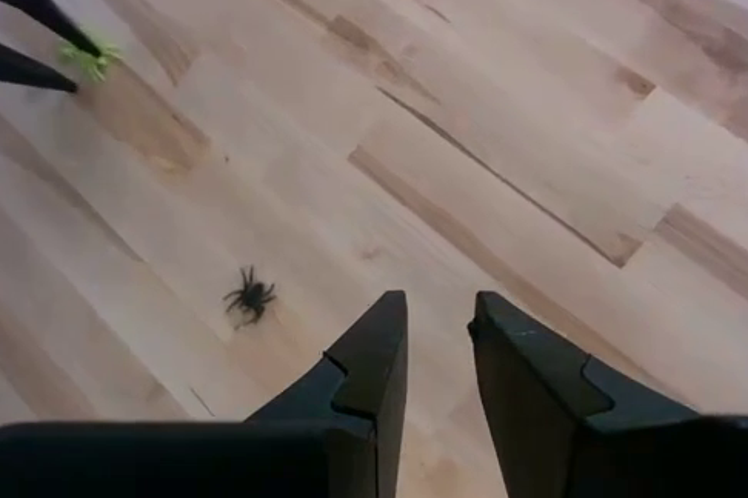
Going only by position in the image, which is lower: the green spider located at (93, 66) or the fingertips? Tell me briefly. In the image, the fingertips appear lower than the green spider located at (93, 66).
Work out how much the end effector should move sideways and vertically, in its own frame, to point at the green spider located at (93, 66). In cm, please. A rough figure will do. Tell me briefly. Move 23cm left and 5cm up.
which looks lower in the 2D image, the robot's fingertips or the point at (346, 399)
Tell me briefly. In the 2D image, the point at (346, 399) appears lower than the robot's fingertips.
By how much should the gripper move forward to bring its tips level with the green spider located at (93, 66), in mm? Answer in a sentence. Counting only the direction the gripper points, the green spider located at (93, 66) is ahead of the jaw tips by 271mm.
